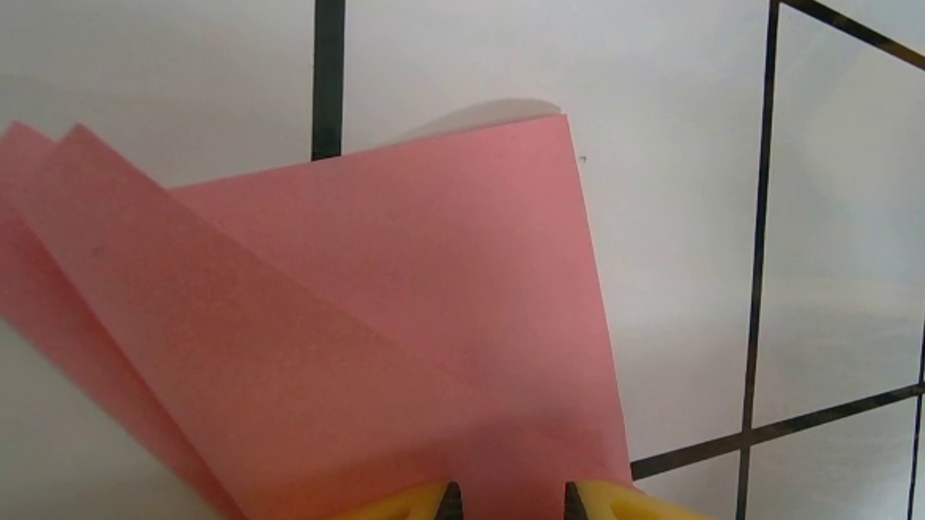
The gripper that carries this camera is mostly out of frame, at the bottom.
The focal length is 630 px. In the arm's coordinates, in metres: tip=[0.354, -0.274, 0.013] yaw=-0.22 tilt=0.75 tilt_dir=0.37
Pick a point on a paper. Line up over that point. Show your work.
Paper: at (415, 277)
Going straight down, the gripper lands at: (490, 496)
Offset right in the picture ≈ -0.012 m
Offset up in the picture ≈ 0.034 m
Picture right, in the arm's axes = (cos(yaw), sin(yaw)) = (cos(-0.22), sin(-0.22)) = (0.976, -0.218)
Picture up, in the arm's axes = (-sin(yaw), cos(yaw)) = (0.218, 0.976)
Move = offset right × picture right + offset up × picture up = -0.012 × (0.976, -0.218) + 0.034 × (0.218, 0.976) = (-0.004, 0.036) m
New position = tip + move = (0.354, -0.274) + (-0.004, 0.036) = (0.350, -0.238) m
Length of the move = √((-0.004)² + 0.036²) = 0.036 m
Lined up already (within 0.02 m)? 0.036 ≥ 0.02, so no
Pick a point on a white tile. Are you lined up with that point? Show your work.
White tile: at (857, 114)
Going straight down, the gripper lands at: (490, 496)
Offset right in the picture ≈ 0.117 m
Offset up in the picture ≈ 0.072 m
Picture right, in the arm's axes = (cos(yaw), sin(yaw)) = (cos(-0.22), sin(-0.22)) = (0.976, -0.218)
Picture up, in the arm's axes = (-sin(yaw), cos(yaw)) = (0.218, 0.976)
Move = offset right × picture right + offset up × picture up = 0.117 × (0.976, -0.218) + 0.072 × (0.218, 0.976) = (0.130, 0.045) m
New position = tip + move = (0.354, -0.274) + (0.130, 0.045) = (0.484, -0.229) m
Length of the move = √(0.130² + 0.045²) = 0.138 m
Lined up (within 0.02 m)? 0.138 ≥ 0.02, so no
